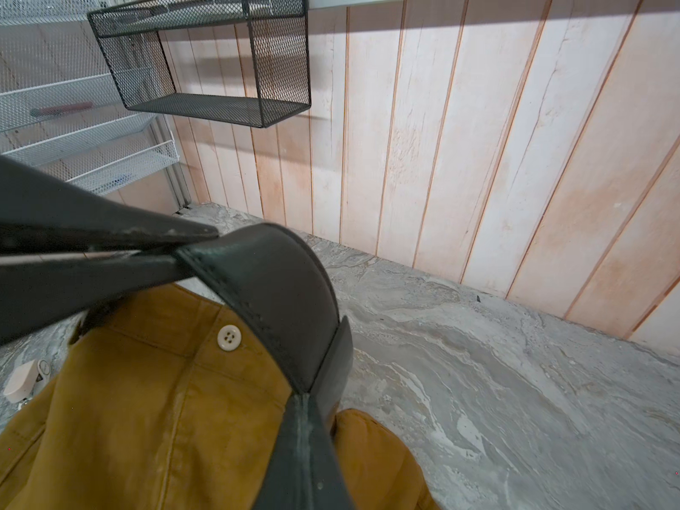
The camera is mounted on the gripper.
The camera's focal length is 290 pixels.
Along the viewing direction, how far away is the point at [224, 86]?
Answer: around 51.6 centimeters
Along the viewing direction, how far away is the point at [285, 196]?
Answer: around 60.0 centimeters
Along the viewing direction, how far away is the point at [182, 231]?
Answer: around 7.4 centimeters
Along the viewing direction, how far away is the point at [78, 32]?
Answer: around 45.5 centimeters
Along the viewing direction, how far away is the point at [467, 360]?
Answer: around 39.3 centimeters
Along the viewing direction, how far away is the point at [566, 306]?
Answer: around 44.0 centimeters
